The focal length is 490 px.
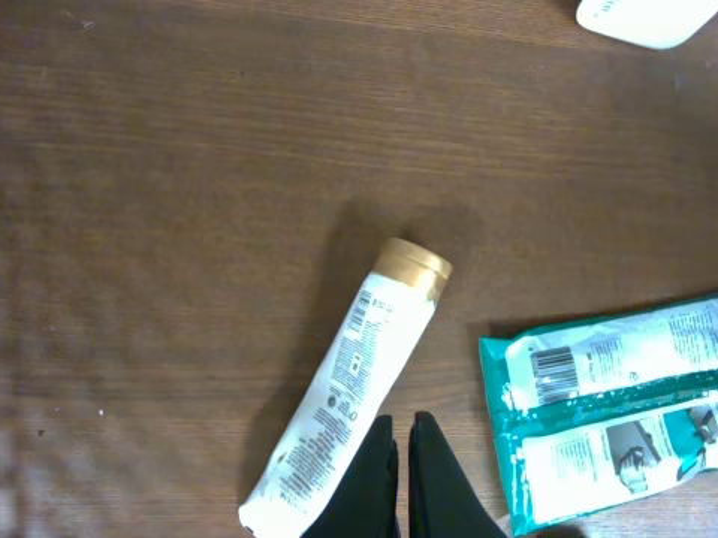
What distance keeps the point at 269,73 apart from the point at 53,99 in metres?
0.140

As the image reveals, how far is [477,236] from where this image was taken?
0.344m

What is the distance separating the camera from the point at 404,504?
13.03 inches

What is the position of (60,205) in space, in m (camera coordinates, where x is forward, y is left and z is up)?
(0.332, 0.191, 0.041)

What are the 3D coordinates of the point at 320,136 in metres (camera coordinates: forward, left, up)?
(0.342, 0.026, 0.092)

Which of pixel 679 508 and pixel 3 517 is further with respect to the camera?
pixel 679 508

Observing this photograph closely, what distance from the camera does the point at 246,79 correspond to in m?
0.342

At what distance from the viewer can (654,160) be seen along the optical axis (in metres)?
0.354

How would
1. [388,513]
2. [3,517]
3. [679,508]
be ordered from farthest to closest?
[679,508], [3,517], [388,513]

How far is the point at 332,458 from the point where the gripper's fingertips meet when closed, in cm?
20.9

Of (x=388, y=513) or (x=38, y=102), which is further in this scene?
(x=38, y=102)

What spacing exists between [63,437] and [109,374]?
1.85 inches

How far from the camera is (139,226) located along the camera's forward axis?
333 mm

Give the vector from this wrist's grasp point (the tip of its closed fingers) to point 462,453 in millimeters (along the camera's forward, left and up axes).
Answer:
(241, -65, -96)

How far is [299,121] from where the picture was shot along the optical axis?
34.2 centimetres

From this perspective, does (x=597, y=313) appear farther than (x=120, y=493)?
Yes

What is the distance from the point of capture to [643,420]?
0.320 m

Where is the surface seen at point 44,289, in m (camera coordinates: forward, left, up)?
(0.328, 0.199, -0.013)

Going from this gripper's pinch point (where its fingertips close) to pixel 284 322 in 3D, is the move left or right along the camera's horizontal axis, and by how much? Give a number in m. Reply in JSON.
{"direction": "left", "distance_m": 0.058}

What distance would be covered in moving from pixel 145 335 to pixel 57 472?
0.099 m

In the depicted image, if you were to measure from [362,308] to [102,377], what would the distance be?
174 millimetres

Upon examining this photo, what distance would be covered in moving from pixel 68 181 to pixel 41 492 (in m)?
0.197

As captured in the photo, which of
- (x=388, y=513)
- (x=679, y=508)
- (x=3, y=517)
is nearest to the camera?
(x=388, y=513)

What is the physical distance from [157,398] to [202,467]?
0.054 metres

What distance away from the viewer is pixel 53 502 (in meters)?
0.322

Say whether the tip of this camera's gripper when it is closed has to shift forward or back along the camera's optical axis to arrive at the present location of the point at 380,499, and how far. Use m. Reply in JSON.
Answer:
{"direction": "back", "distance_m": 0.030}

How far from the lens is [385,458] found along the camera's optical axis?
0.076 m
